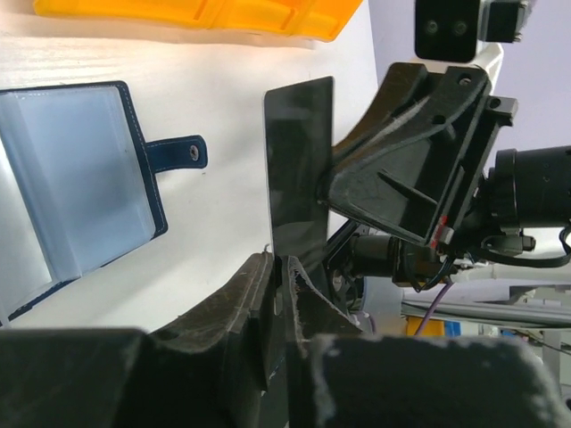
### Is the black credit card located at [299, 169] at less than 10 cm from the camera?
nope

### What is the distance between the camera and the card holder located at [76, 169], in cm? Round it.
21

### Answer this for the image: the point at [235, 96] closer to the camera than the point at [53, 24]?
nope

### Tell me the distance from the camera to the point at [413, 193]. Use cm. Round it.
20

